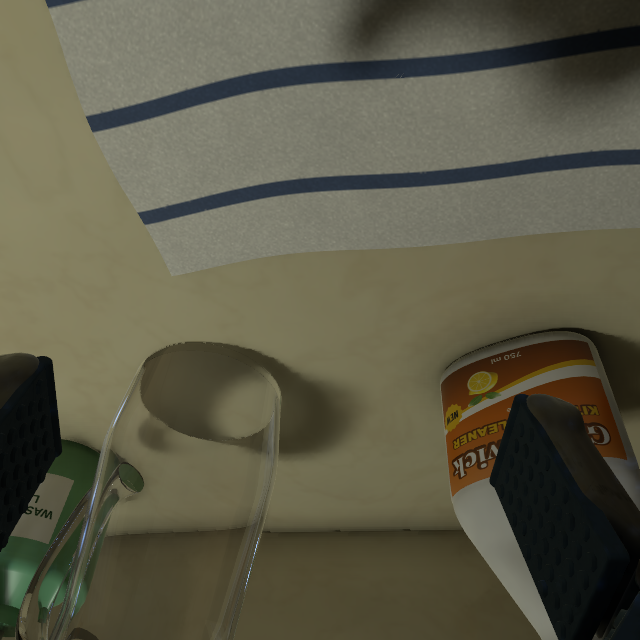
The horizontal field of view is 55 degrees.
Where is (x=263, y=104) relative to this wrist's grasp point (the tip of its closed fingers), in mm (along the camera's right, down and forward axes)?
(-21, -130, 173)

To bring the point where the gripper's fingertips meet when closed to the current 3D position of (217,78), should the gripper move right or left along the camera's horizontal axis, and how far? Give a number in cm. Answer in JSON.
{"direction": "left", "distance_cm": 4.2}

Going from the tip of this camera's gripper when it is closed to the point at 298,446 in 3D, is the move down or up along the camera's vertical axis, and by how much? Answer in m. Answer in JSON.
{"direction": "down", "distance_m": 0.083}

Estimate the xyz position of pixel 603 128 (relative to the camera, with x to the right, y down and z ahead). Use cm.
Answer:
(14.0, -9.5, 30.3)

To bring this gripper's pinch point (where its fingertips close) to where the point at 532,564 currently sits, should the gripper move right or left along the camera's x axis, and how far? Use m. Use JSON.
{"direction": "right", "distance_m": 0.048}

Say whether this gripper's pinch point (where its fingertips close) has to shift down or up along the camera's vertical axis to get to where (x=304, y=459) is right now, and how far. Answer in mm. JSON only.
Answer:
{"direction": "down", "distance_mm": 97}

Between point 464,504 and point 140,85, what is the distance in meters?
0.285

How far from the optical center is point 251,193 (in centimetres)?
34.3

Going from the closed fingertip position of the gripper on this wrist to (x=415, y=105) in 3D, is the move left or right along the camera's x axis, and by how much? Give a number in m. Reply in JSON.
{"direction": "right", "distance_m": 0.055}

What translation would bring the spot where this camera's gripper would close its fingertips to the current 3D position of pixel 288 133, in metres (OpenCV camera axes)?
(-0.009, -0.118, 0.183)

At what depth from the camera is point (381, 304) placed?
395mm

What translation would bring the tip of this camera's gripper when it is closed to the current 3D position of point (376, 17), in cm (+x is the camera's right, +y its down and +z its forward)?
(3.3, -15.8, 14.1)

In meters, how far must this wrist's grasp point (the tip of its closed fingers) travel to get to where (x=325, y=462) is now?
0.402

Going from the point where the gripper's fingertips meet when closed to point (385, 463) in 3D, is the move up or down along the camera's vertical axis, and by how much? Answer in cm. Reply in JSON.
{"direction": "down", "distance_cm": 10.0}

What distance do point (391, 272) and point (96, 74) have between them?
0.194 meters

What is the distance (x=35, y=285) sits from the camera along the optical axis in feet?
1.327

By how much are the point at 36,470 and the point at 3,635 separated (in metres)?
0.433

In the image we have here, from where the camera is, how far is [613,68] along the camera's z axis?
0.284 meters

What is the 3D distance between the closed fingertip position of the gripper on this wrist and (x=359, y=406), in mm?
339

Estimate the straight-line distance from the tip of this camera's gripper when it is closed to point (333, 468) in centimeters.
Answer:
41.0
